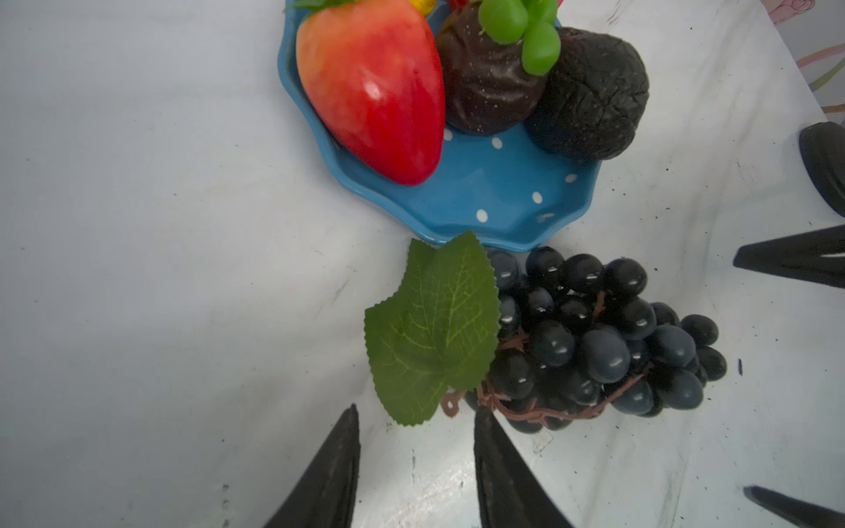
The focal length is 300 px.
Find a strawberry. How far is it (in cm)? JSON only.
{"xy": [368, 61], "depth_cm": 10.5}
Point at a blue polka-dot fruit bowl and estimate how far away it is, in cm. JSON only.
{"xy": [503, 189], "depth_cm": 17.4}
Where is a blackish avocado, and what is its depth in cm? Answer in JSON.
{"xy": [582, 123], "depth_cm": 15.0}
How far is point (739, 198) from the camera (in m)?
0.275
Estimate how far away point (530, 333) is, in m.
0.128
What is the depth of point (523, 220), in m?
0.172
